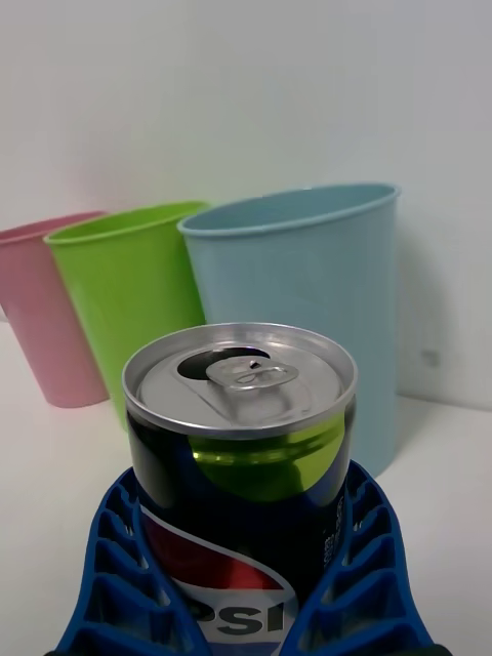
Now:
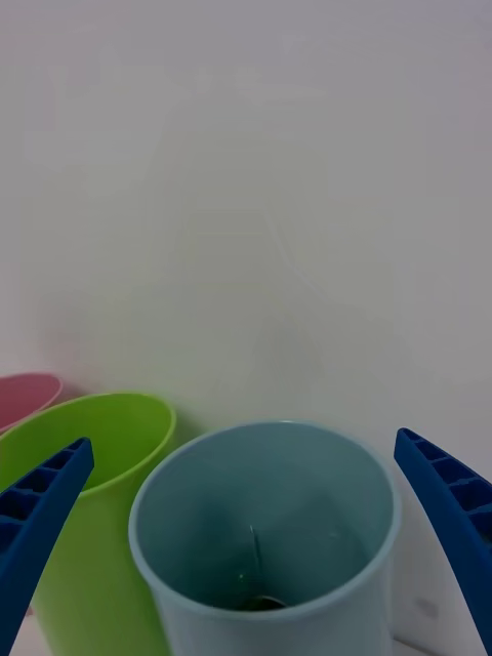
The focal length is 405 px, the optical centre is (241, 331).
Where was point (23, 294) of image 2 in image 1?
[66, 138]
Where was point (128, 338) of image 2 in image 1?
[163, 155]
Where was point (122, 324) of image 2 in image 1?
[157, 141]
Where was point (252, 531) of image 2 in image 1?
hidden
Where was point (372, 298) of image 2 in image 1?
[379, 44]
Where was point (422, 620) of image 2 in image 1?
[426, 372]
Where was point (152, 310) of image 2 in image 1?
[183, 117]
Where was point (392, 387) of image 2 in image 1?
[398, 135]
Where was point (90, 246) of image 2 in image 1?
[126, 65]
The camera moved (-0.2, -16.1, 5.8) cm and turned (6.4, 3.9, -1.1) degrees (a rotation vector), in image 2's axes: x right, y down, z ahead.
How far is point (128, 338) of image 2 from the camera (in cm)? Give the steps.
Match in image 1: (163, 155)
Lens distortion: small
With the camera's turn undone = (163, 155) rotated by (-6.4, -3.9, 1.1) degrees = (141, 203)
Disparity in y = 203 - 338 = -135 px
Pixels from centre = 203 - 331 = -128 px
Depth = (focal length * move down - pixels from centre * move ahead) / disparity = (405 * (-16.1) - (-128) * 5.8) / (-135) = (-6520.5 - (-742.4)) / (-135) = -5778.1 / (-135) = 42.8 cm
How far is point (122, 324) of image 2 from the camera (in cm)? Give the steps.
Match in image 1: (157, 141)
Lens distortion: small
With the camera's turn undone = (157, 141) rotated by (-6.4, -3.9, 1.1) degrees = (135, 189)
Disparity in y = 189 - 324 = -135 px
Pixels from centre = 189 - 331 = -142 px
Depth = (focal length * move down - pixels from centre * move ahead) / disparity = (405 * (-16.1) - (-142) * 5.8) / (-135) = (-6520.5 - (-823.6)) / (-135) = -5696.9 / (-135) = 42.2 cm
